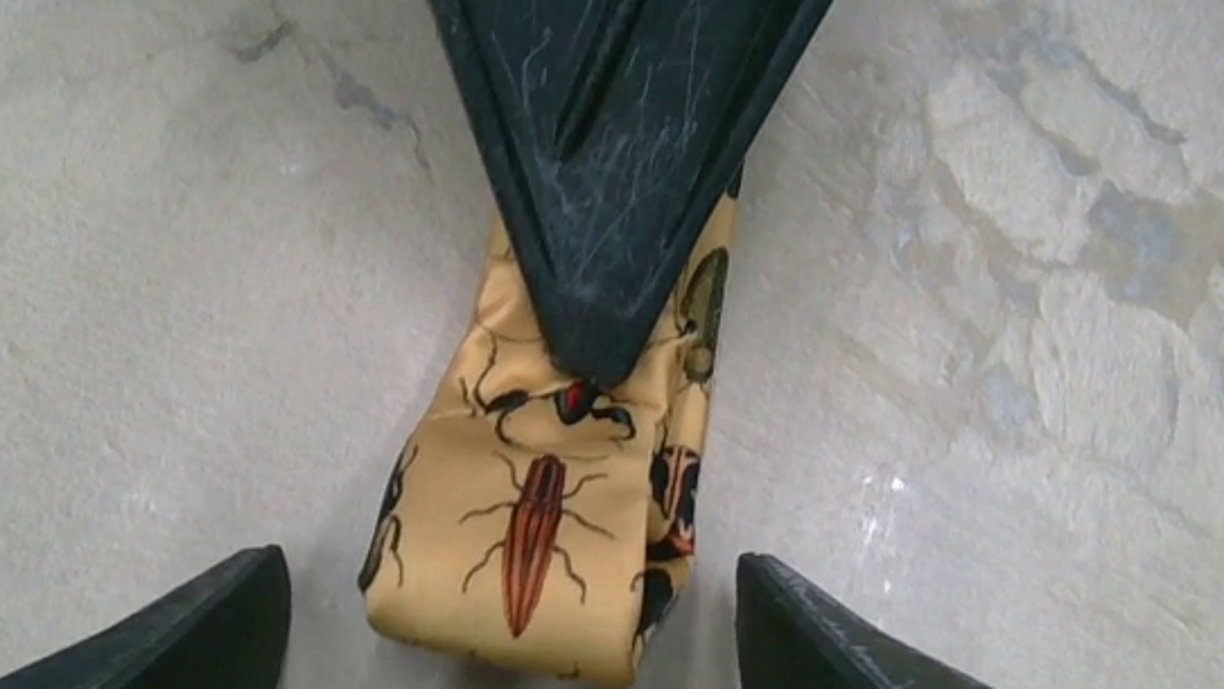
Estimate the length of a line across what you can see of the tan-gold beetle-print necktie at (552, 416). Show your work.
True size ~ 4.0 cm
Opposite edges: (438, 389), (700, 451)
Size in the image = sqrt((700 - 438)**2 + (451 - 389)**2) = 269 px
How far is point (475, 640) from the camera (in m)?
0.123
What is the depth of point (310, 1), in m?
0.186
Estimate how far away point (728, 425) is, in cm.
16.8
